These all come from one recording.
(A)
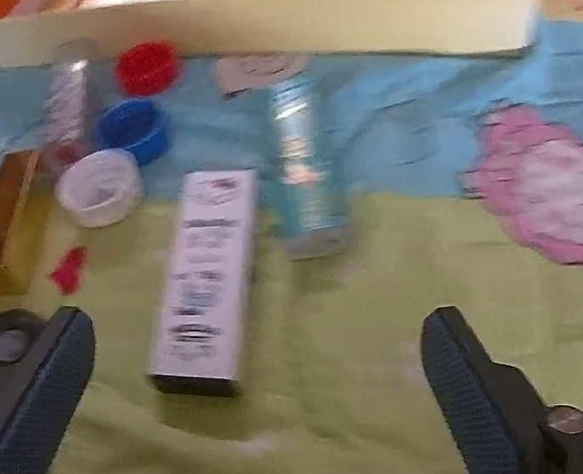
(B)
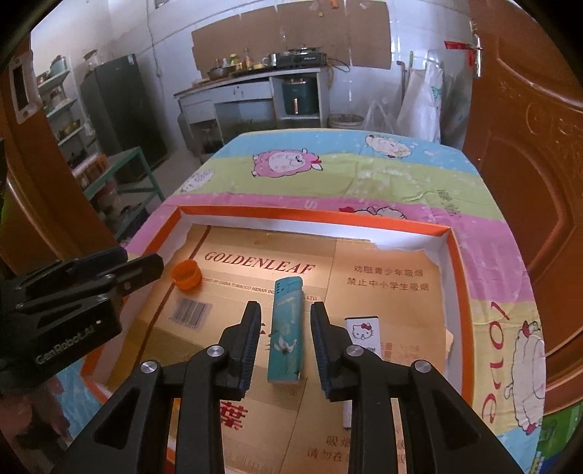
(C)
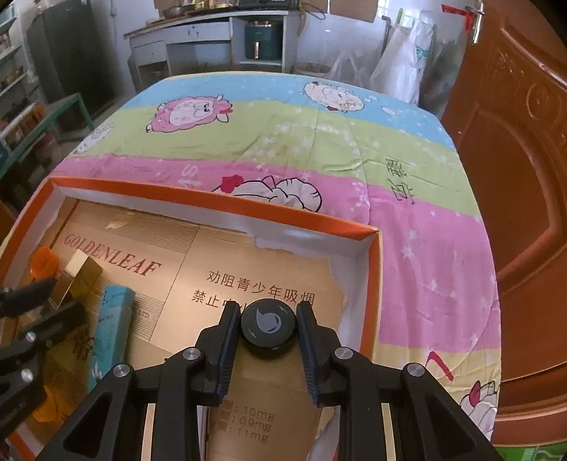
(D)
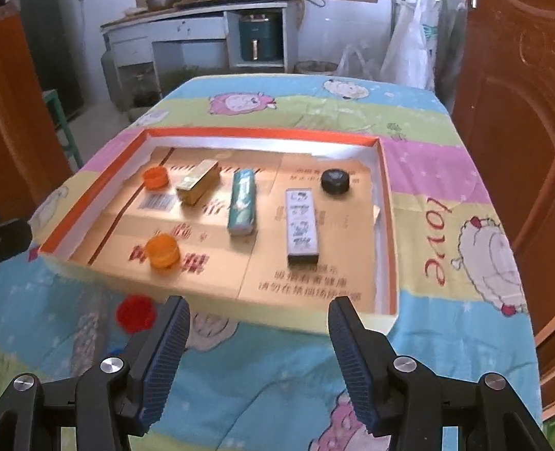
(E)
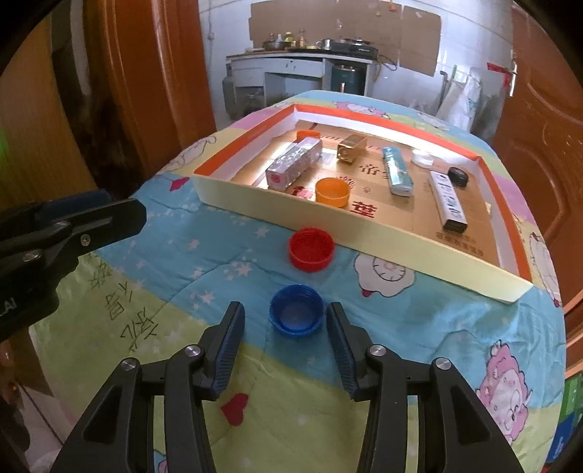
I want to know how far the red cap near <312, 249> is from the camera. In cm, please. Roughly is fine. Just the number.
15
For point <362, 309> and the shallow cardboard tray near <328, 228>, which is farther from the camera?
shallow cardboard tray near <328, 228>
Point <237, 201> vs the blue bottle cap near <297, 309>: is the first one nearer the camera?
No
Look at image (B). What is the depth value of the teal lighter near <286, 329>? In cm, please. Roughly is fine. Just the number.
15
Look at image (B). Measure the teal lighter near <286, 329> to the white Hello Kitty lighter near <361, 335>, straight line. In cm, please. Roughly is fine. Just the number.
5
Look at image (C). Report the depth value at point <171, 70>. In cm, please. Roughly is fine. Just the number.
131
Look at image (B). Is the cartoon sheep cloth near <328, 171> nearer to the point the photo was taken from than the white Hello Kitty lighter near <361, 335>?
No
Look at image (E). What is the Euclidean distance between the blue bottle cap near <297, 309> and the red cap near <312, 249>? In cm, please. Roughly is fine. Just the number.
4
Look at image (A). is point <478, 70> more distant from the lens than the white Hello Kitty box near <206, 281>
Yes
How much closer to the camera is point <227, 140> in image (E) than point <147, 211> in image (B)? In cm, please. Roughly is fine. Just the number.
126
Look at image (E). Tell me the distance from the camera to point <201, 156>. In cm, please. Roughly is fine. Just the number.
25
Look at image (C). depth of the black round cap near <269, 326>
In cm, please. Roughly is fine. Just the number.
11
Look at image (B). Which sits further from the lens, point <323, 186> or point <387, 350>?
point <323, 186>
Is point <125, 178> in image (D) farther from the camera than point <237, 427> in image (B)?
Yes
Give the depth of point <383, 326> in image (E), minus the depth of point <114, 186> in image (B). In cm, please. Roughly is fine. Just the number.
-139
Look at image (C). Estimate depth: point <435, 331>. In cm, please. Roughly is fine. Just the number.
12
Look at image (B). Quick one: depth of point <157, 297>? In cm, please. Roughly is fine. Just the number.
20
